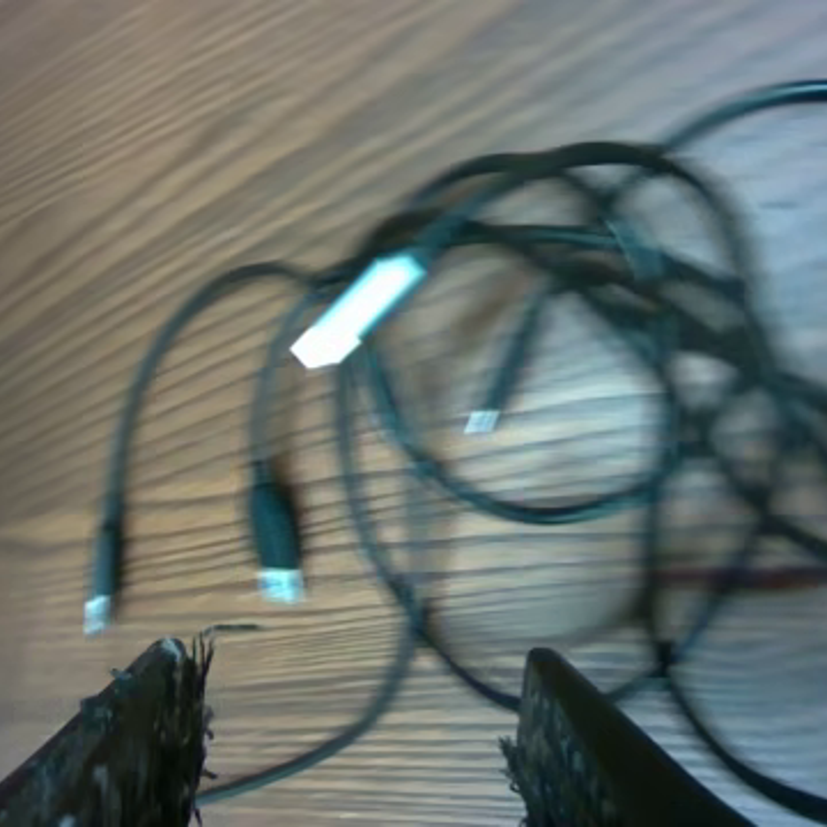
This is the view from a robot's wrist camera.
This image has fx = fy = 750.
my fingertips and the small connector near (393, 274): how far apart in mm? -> 90 mm
